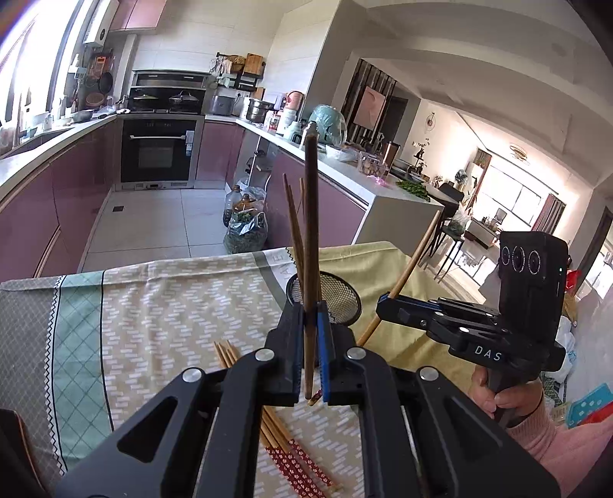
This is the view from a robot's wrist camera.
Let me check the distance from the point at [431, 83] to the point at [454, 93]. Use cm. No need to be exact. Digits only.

43

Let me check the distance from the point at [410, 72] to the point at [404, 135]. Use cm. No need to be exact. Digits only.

139

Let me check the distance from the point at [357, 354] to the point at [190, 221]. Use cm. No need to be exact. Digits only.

197

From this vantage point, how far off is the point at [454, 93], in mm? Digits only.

2738

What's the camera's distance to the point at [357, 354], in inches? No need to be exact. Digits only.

3

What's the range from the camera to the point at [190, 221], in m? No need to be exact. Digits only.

1.76

